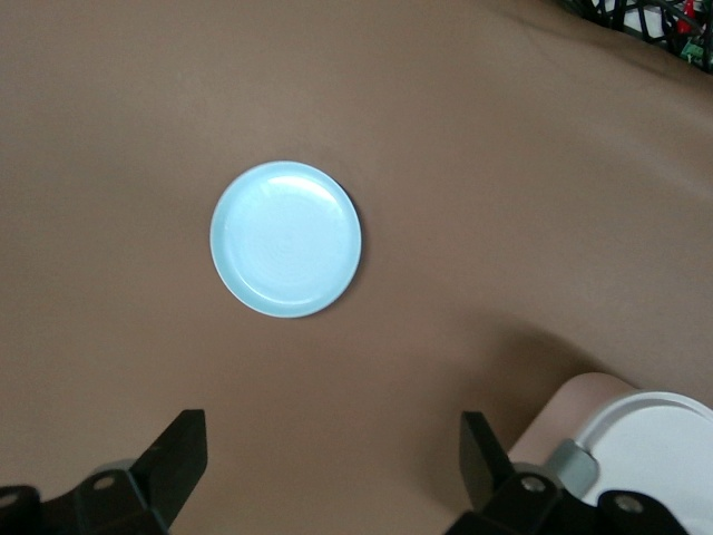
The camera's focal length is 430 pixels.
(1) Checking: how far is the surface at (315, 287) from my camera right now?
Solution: That's 52.7 centimetres.
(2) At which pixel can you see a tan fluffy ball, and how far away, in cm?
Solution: I can't spot any tan fluffy ball.
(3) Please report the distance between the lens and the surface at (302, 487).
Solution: Somewhere near 56.0 centimetres.
